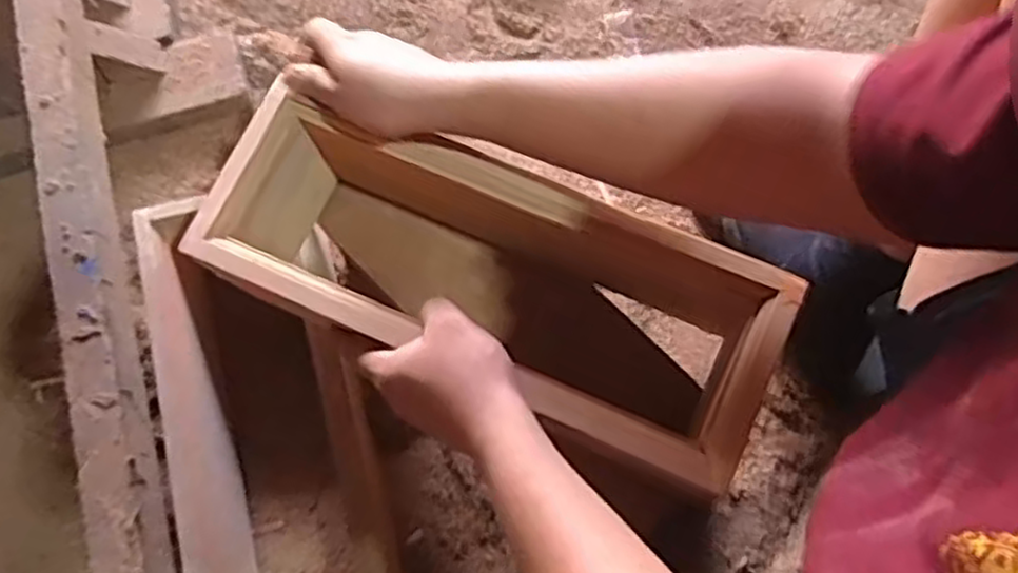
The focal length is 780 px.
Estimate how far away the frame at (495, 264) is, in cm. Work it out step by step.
Opposite edges: (219, 173), (764, 390)
Actual span ≈ 43.0 cm
Span in pixels = √((764 - 219)² + (390 - 173)²) = 587 px
Depth = focal length · actual span / span in pixels = 780 · 43.0 / 587 = 57.1 cm
